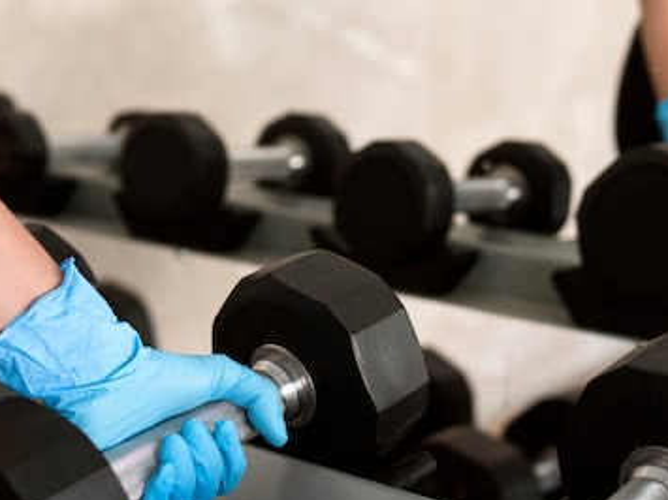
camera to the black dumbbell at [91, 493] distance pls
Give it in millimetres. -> 956 millimetres from the camera.
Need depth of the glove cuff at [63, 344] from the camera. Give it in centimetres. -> Its depth is about 110.7 centimetres.
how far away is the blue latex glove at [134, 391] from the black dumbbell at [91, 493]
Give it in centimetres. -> It comes to 16.9 centimetres.
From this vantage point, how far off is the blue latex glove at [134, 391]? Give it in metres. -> Its depth is about 1.117 metres.
